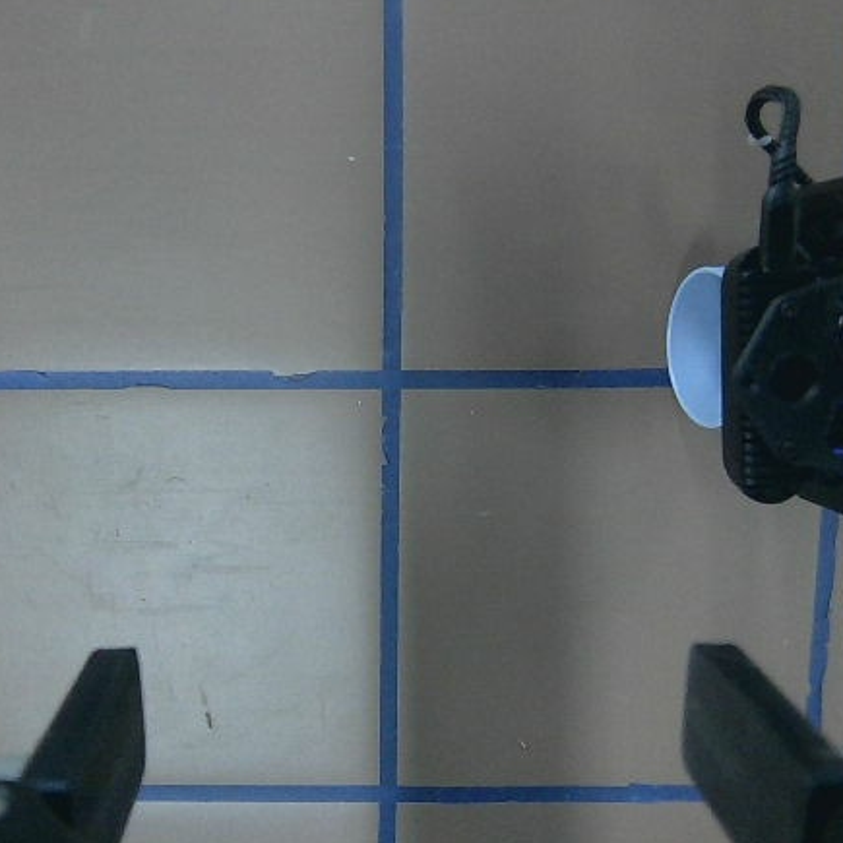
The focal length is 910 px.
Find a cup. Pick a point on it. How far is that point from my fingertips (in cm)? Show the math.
Where the fingertips would meet: pixel (412, 664), depth ≈ 15.9 cm
Cup: pixel (694, 351), depth ≈ 46.3 cm
Forward = object depth - fingertip depth = 46.3 - 15.9 = 30.4 cm
Right of the fingertips ≈ 16.6 cm
Down from the fingertips ≈ -8.6 cm
Total distance = sqrt(forward^2 + right^2 + down^2) = sqrt(30.4^2 + 16.6^2 + (-8.6)^2) = 35.7 cm
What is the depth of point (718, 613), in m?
0.503
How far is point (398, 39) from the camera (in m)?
0.462
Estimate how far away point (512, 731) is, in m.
0.514
